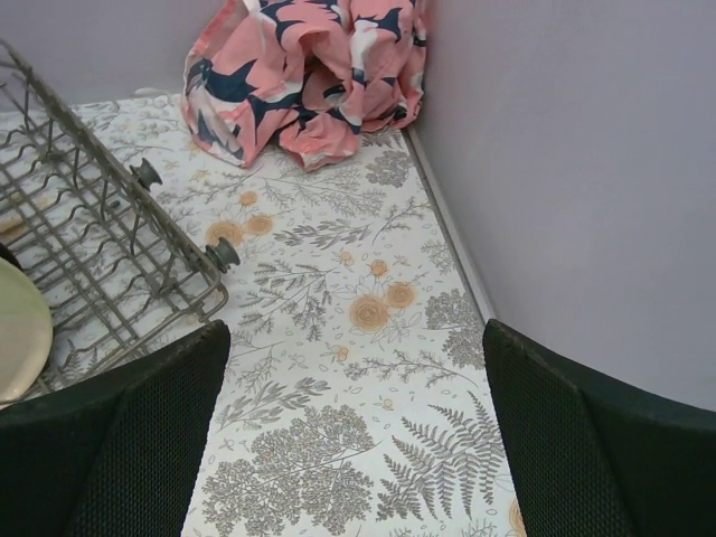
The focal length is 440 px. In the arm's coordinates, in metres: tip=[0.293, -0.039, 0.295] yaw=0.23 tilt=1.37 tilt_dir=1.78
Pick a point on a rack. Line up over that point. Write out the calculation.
Rack: pixel (118, 273)
Where the gripper would land: (331, 444)
Offset right in the image: about -0.226 m
Offset up in the image: about 0.163 m
Image right, in the arm's axes = (cos(yaw), sin(yaw)) = (cos(0.23), sin(0.23)) = (0.974, 0.228)
Image up, in the arm's axes = (-sin(yaw), cos(yaw)) = (-0.228, 0.974)
Move = offset right * image right + offset up * image up = -0.226 * (0.974, 0.228) + 0.163 * (-0.228, 0.974) = (-0.257, 0.107) m
Goal = tip + move = (0.293, -0.039) + (-0.257, 0.107) = (0.036, 0.068) m
Distance to move = sqrt((-0.257)^2 + 0.107^2) = 0.278 m
Lined up before the move (within 0.02 m)? 0.278 >= 0.02, so no
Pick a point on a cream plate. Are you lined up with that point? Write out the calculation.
Cream plate: pixel (26, 319)
Where the gripper would land: (331, 444)
Offset right in the image: about -0.254 m
Offset up in the image: about 0.083 m
Image right, in the arm's axes = (cos(yaw), sin(yaw)) = (cos(0.23), sin(0.23)) = (0.974, 0.228)
Image up, in the arm's axes = (-sin(yaw), cos(yaw)) = (-0.228, 0.974)
Move = offset right * image right + offset up * image up = -0.254 * (0.974, 0.228) + 0.083 * (-0.228, 0.974) = (-0.266, 0.023) m
Goal = tip + move = (0.293, -0.039) + (-0.266, 0.023) = (0.027, -0.016) m
Distance to move = sqrt((-0.266)^2 + 0.023^2) = 0.267 m
Lined up (within 0.02 m)? 0.267 >= 0.02, so no
